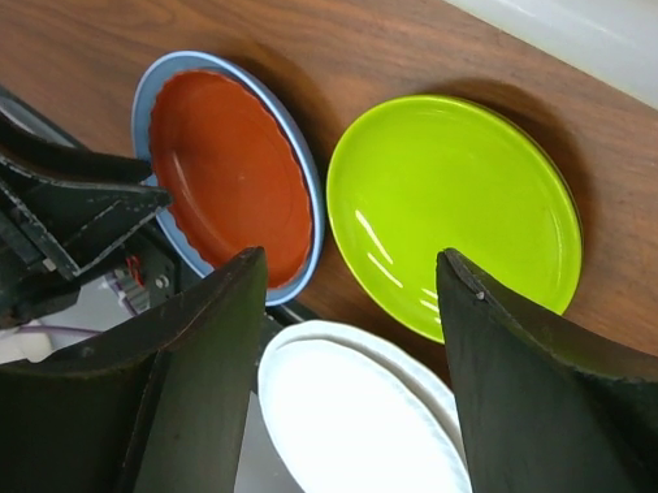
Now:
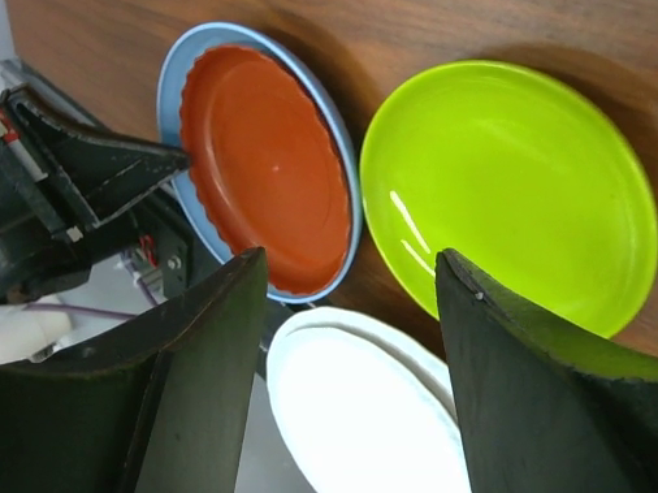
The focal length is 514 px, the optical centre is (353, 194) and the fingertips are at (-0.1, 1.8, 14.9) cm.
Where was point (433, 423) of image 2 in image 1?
[418, 425]
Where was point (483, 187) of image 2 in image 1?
[437, 204]
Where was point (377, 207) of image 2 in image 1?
[343, 224]
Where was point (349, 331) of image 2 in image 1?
[337, 341]
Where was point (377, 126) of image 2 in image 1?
[346, 151]
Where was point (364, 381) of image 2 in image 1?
[354, 389]
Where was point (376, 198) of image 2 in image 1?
[342, 215]
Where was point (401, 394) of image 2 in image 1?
[389, 399]
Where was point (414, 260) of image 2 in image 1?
[378, 270]
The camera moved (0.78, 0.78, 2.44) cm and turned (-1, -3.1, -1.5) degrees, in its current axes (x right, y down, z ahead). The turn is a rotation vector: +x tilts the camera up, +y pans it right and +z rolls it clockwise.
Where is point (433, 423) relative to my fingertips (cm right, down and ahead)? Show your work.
In image 1: (418, 425)
Lens distortion: small
Corrected for the turn = (418, 425) rotated by (1, 3.1, 1.5) degrees = (440, 418)
Disparity in x = 440 − 433 = 7 px, too small to triangulate
Depth by eye ≈ 29.5 cm
Right of the camera ≈ 4.6 cm
Down from the camera ≈ 13.3 cm
From the fingertips = (right, down, depth) − fingertips = (4.6, 13.3, 29.5) − (-0.1, 1.8, 14.9) = (4.7, 11.5, 14.6) cm
Between the fingers? no
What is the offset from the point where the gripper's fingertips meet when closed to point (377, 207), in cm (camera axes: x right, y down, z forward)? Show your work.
In image 1: (343, 224)
Lens distortion: small
Corrected for the turn = (343, 224) rotated by (1, 3.1, 1.5) degrees = (370, 215)
Disparity in y = 215 − 207 = 8 px, too small to triangulate
Depth by eye ≈ 28.9 cm
Right of the camera = (x − centre x) × depth ÷ focal length = (377 − 353) × 28.9 ÷ 514 = 1.3 cm
Down from the camera = (y − centre y) × depth ÷ focal length = (207 − 194) × 28.9 ÷ 514 = 0.7 cm
From the fingertips = (right, down, depth) − fingertips = (1.3, 0.7, 28.9) − (-0.1, 1.8, 14.9) = (1.4, -1.1, 14.0) cm
Between the fingers? no
